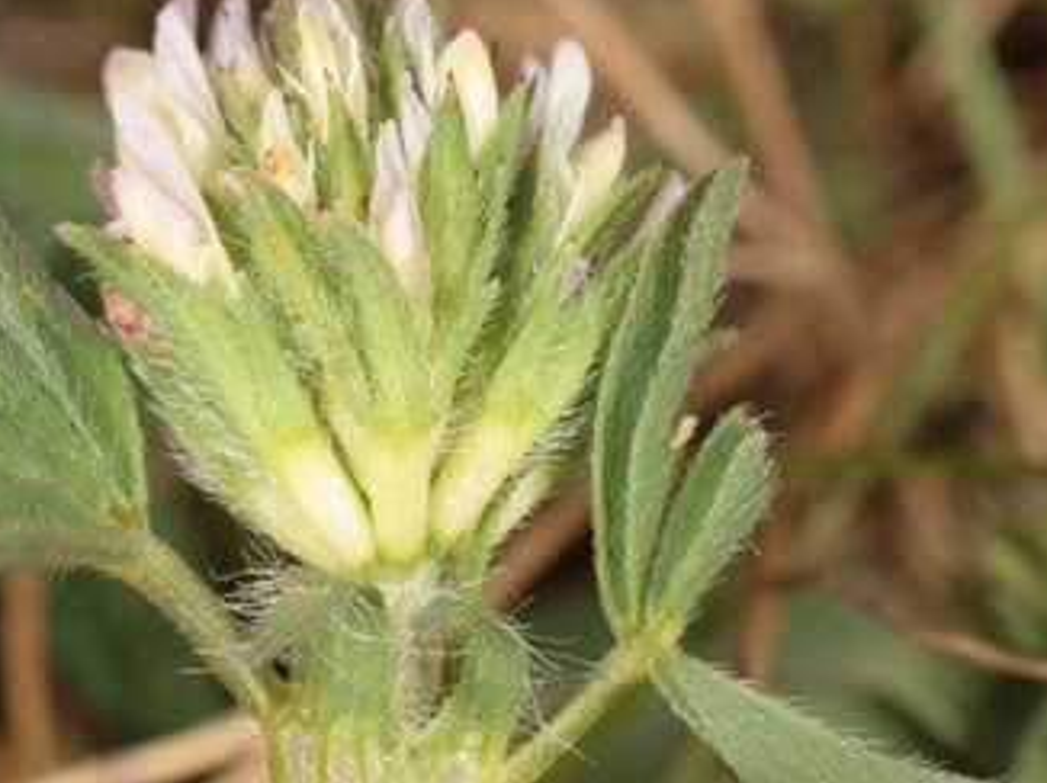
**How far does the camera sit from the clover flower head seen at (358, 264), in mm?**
~51 mm.

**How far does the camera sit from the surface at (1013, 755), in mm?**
~69 mm.

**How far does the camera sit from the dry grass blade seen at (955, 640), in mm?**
~68 mm.

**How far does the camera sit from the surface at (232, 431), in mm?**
~53 mm.

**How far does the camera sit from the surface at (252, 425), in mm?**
~52 mm.

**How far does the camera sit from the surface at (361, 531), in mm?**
~53 mm.

